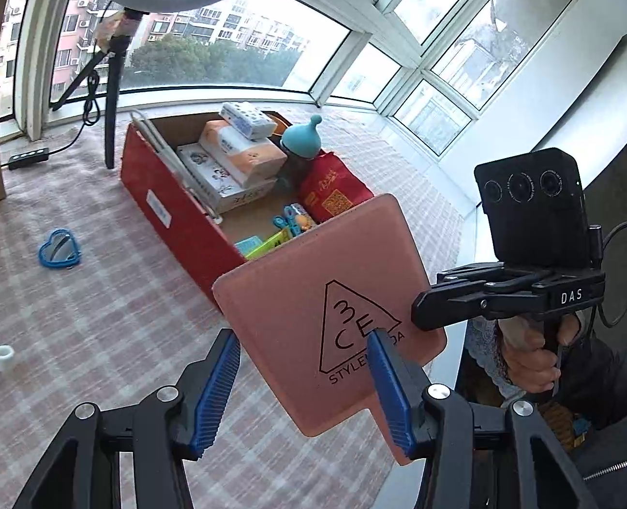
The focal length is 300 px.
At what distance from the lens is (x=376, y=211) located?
4.88 inches

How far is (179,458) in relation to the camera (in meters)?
0.059

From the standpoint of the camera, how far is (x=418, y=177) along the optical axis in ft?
3.555

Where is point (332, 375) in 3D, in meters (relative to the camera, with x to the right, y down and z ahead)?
(0.008, 0.052, 0.121)

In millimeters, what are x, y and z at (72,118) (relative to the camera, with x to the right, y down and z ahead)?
(-398, -229, 331)

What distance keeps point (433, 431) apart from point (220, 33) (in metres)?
0.711

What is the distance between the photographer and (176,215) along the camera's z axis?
28.7cm

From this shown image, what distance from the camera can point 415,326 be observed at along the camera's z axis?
0.131 m

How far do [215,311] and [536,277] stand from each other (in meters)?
0.296

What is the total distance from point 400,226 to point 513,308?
74 mm

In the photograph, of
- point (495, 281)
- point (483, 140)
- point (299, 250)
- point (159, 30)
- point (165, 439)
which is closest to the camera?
point (165, 439)

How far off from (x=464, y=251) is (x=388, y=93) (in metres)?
1.046

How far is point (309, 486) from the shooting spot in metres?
0.233

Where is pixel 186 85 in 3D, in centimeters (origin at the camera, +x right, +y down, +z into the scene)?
(-28.2, -38.0, 54.4)

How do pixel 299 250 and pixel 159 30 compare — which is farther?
pixel 159 30

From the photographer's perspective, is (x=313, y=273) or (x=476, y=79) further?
(x=476, y=79)

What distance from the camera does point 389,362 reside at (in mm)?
94

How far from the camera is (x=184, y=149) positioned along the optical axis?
389mm

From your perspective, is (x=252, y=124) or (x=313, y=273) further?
(x=252, y=124)

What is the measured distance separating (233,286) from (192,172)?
0.333 m

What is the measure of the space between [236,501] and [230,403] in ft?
0.330

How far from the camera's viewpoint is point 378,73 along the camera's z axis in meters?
1.222

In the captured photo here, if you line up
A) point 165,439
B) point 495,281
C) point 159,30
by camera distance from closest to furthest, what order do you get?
point 165,439 → point 495,281 → point 159,30
